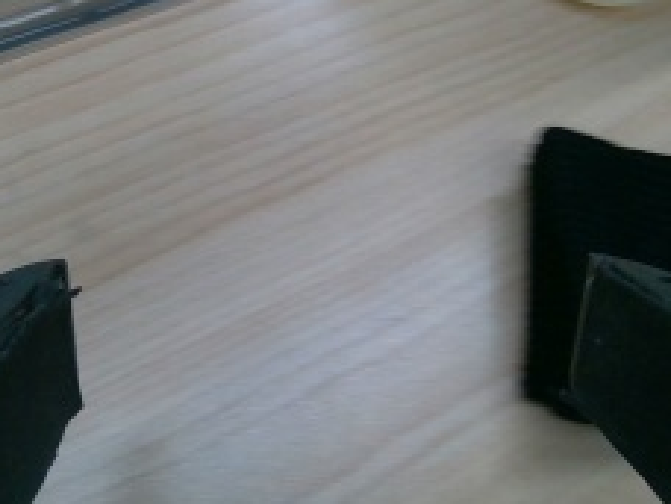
How much is the distance from point (x=454, y=169) to point (x=295, y=222)? [m] Answer in JSON. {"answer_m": 0.048}
Along the viewing direction, how far away is point (x=598, y=19)? [m] Answer in JSON. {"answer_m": 0.219}
Depth-wise, point (x=434, y=33) or point (x=295, y=222): which comes first? Answer in JSON. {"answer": "point (x=295, y=222)"}
the camera and point (x=157, y=110) more than 0.1 m apart? Answer in JSON. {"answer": true}
depth from camera for point (x=248, y=219)
[m] Answer in JSON. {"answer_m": 0.163}
Straight-line distance, point (x=248, y=219) to point (x=631, y=193)? [m] Answer in JSON. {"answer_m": 0.102}
i need the depth for point (x=631, y=193)
[m] Answer in JSON. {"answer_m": 0.180}
